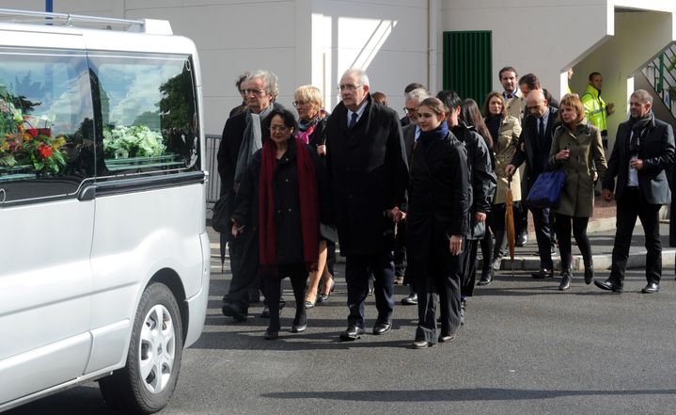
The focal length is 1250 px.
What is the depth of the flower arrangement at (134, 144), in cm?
678.5
